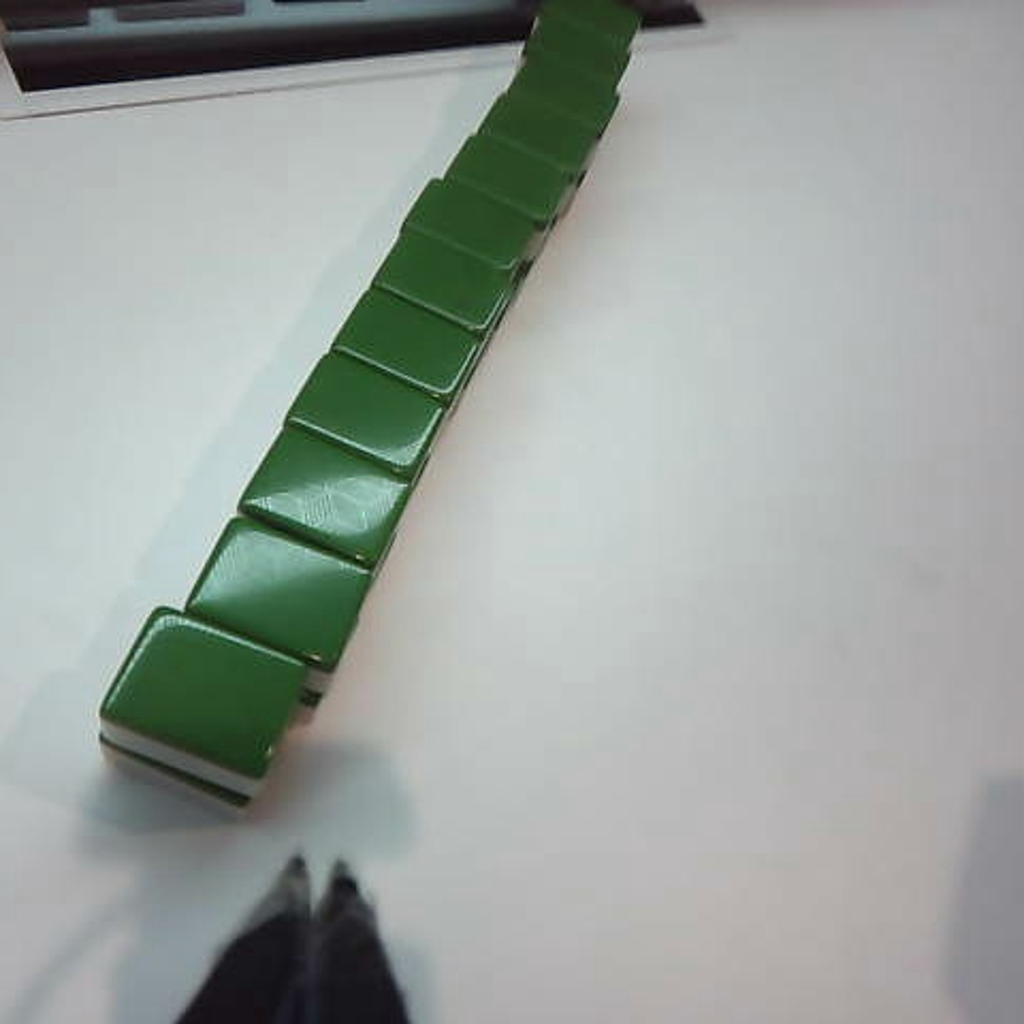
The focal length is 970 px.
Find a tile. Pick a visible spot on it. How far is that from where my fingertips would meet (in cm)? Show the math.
Where the fingertips would meet: at (313, 902), depth ≈ 9.5 cm
Tile: at (269, 587), depth ≈ 26.3 cm
Ahead = object depth - fingertip depth = 26.3 - 9.5 = 16.8 cm
Right of the fingertips ≈ -2.9 cm
Down from the fingertips ≈ -1.8 cm
Straight-line distance = sqrt(ahead^2 + right^2 + down^2) = sqrt(16.8^2 + (-2.9)^2 + (-1.8)^2) = 17.1 cm
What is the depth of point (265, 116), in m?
0.430
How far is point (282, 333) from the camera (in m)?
0.368
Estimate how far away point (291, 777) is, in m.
0.282
